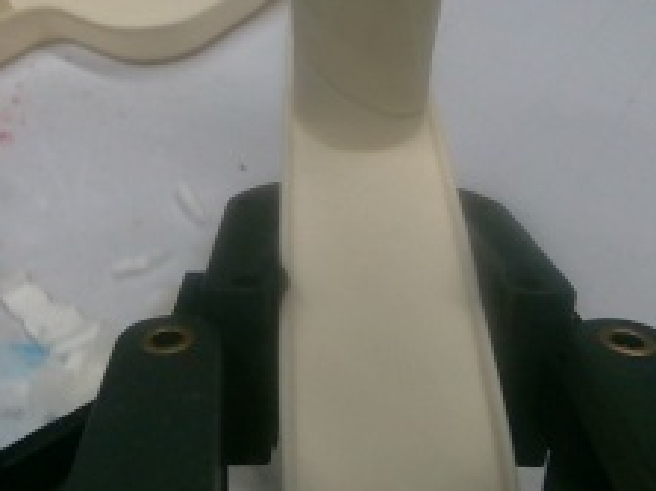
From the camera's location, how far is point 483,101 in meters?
0.27

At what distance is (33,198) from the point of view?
22.7 cm

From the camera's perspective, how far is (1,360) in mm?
181

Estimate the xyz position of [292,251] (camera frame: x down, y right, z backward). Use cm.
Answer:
(0.1, -0.5, -9.0)

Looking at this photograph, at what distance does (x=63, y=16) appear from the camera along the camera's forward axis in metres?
0.29

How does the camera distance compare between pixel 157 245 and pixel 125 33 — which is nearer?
pixel 157 245

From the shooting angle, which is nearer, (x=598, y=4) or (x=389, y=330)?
(x=389, y=330)

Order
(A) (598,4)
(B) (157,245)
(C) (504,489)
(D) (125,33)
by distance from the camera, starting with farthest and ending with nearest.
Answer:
(A) (598,4) → (D) (125,33) → (B) (157,245) → (C) (504,489)

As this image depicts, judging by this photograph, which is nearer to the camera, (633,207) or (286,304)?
(286,304)

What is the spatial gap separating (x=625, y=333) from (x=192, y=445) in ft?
0.16

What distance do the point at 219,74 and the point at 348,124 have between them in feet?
0.62

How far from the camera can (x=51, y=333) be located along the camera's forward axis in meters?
0.18

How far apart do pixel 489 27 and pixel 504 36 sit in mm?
10

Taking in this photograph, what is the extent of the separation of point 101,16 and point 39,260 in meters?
0.17

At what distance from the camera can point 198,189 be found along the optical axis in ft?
0.75

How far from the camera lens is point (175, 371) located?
6.7 centimetres

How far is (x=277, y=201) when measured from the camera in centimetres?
10.4

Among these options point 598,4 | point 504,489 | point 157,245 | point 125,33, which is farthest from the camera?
point 598,4

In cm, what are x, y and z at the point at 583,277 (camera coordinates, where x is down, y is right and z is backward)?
(1.0, 7.8, -19.8)

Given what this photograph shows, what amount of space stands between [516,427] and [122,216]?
17.2cm

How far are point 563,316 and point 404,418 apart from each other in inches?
0.91

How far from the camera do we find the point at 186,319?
7.5 cm

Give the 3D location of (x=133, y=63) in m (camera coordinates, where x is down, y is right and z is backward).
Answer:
(-0.085, -0.090, -0.291)
